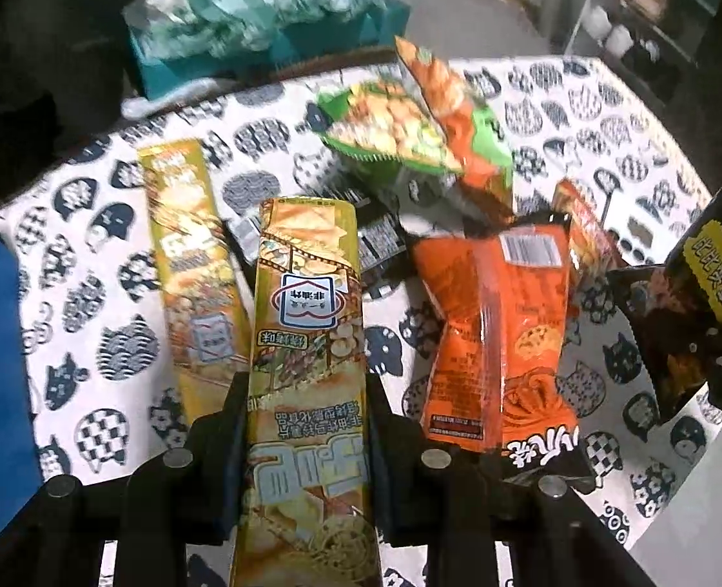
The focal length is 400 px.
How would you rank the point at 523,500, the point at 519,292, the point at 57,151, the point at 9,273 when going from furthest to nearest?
the point at 57,151 → the point at 9,273 → the point at 519,292 → the point at 523,500

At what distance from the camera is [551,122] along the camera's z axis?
333 millimetres

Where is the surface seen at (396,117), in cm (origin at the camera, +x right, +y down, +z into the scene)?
(2.2, -10.0, 21.0)

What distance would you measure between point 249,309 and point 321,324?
0.349ft

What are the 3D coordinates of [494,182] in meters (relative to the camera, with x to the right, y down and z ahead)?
(0.082, -0.065, 0.223)

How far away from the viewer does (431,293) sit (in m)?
0.210

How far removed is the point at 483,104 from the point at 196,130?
21.0cm

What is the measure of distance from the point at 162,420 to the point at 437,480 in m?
0.159

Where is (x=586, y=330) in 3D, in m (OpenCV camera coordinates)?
(0.166, 0.027, 0.254)

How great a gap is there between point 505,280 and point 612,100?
34.7 centimetres

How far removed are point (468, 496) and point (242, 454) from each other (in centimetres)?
5.2

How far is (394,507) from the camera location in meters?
0.072

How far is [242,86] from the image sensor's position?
39.0 cm

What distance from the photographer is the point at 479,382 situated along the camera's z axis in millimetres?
168

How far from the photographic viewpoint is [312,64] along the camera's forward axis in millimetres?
417

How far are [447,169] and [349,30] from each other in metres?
0.310

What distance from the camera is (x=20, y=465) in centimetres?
14.4

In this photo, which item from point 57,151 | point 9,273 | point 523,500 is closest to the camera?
point 523,500

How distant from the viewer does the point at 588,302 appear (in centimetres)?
26.5

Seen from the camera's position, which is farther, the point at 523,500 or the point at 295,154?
the point at 295,154

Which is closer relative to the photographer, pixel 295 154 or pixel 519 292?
pixel 519 292

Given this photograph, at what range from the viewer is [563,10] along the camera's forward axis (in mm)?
1007

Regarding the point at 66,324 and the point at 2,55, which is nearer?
the point at 66,324
